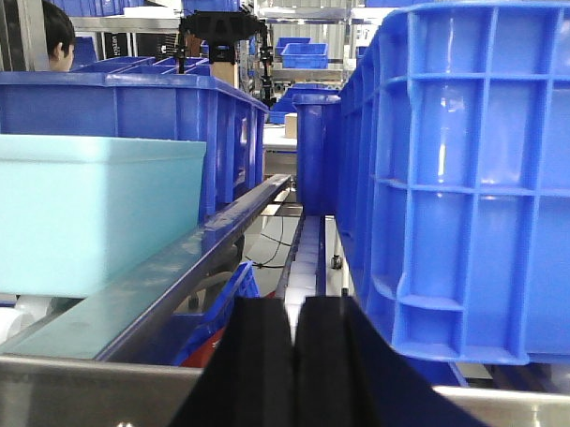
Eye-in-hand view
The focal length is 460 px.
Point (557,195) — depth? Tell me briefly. Roughly 22.4 centimetres.
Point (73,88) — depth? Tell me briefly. Roughly 52.5 centimetres.
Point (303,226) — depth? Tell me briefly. Roughly 64.9 centimetres.
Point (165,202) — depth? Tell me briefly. Roughly 42.5 centimetres.
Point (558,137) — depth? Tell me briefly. Roughly 22.4 centimetres.
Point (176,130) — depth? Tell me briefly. Roughly 53.6 centimetres.
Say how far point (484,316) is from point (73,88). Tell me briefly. I get 48.3 centimetres.
